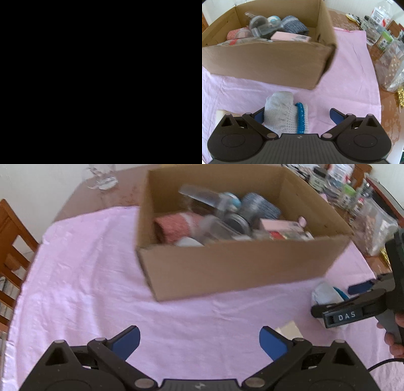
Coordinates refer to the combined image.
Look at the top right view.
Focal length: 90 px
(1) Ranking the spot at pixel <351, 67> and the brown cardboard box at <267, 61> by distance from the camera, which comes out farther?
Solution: The spot at pixel <351, 67> is further.
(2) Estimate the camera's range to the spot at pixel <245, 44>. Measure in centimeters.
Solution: Around 7.4 cm.
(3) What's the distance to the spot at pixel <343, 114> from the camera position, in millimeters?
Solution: Around 98 mm.
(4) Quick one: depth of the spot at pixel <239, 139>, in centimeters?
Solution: Around 4.5 cm.
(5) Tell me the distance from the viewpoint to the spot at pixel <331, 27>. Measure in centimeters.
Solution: It's about 8.5 cm away.
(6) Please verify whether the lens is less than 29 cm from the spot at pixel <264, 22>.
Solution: yes
